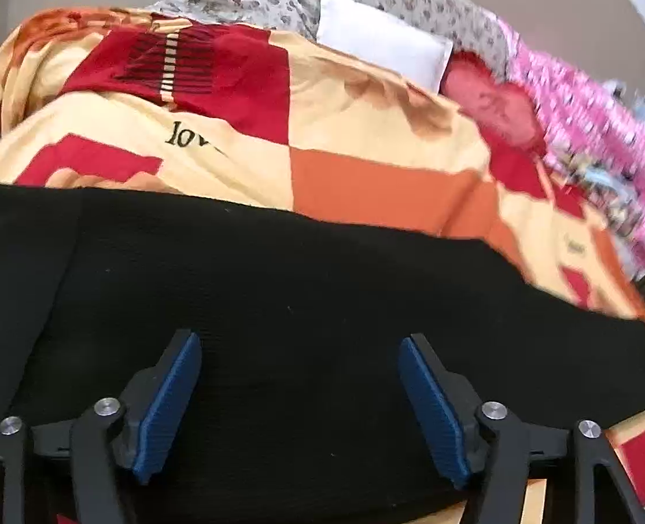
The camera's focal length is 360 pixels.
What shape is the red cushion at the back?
Heart-shaped
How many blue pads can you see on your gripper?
Two
distance camera the white pillow at pixel (x=382, y=33)
Roughly 0.787 m from the viewpoint.
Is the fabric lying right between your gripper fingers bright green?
No, it's black
